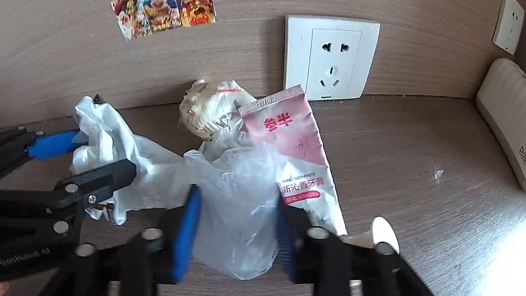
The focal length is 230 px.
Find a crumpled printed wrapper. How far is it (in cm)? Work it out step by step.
Location: (209, 111)
Edges: (196, 135), (233, 80)
Size in the image = sqrt((233 - 196)^2 + (135 - 80)^2) = 66 px
Physical size: about 5.1 cm
Depth = focal length * physical size / size in the image = 230 * 5.1 / 66 = 17.8 cm
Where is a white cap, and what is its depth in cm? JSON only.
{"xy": [381, 232], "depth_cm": 8.3}
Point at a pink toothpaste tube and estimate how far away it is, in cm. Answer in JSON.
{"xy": [291, 148], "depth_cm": 14.8}
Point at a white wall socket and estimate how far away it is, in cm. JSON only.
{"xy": [331, 56], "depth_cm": 17.3}
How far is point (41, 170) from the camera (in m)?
0.186
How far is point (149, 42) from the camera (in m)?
0.177
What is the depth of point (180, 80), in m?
0.209
